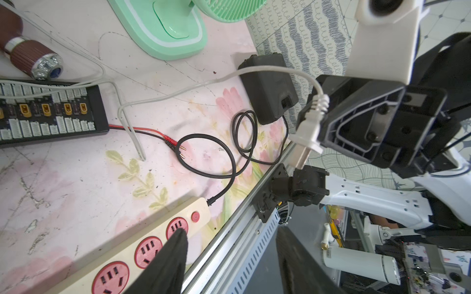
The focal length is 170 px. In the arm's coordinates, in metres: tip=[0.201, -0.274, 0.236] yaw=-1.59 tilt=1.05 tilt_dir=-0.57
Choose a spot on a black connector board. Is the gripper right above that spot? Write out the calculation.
Black connector board: at (66, 114)
Spot straight below the gripper: (134, 220)
Offset right in the picture ≈ -0.105 m
Offset up in the picture ≈ 0.121 m
Picture right, in the arm's axes = (cos(yaw), sin(yaw)) = (cos(-1.59), sin(-1.59)) = (-0.019, -1.000)
Picture up, in the arm's axes = (-sin(yaw), cos(yaw)) = (1.000, -0.019)
Move = offset right · picture right + offset up · picture up = -0.105 · (-0.019, -1.000) + 0.121 · (1.000, -0.019) = (0.123, 0.103) m
New position = tip + move = (0.201, -0.274) + (0.123, 0.103) = (0.324, -0.171) m
Length of the move = √(0.123² + 0.103²) = 0.160 m
Lined up (within 0.02 m)? 0.160 ≥ 0.02, so no
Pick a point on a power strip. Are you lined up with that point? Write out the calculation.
Power strip: at (105, 277)
Spot straight below the gripper: (134, 220)
Offset right in the picture ≈ -0.027 m
Offset up in the picture ≈ -0.056 m
Picture right, in the arm's axes = (cos(yaw), sin(yaw)) = (cos(-1.59), sin(-1.59)) = (-0.019, -1.000)
Picture up, in the arm's axes = (-sin(yaw), cos(yaw)) = (1.000, -0.019)
Move = offset right · picture right + offset up · picture up = -0.027 · (-0.019, -1.000) + (-0.056) · (1.000, -0.019) = (-0.055, 0.028) m
New position = tip + move = (0.201, -0.274) + (-0.055, 0.028) = (0.146, -0.246) m
Length of the move = √((-0.055)² + 0.028²) = 0.062 m
Lined up (within 0.02 m)? 0.062 ≥ 0.02, so no
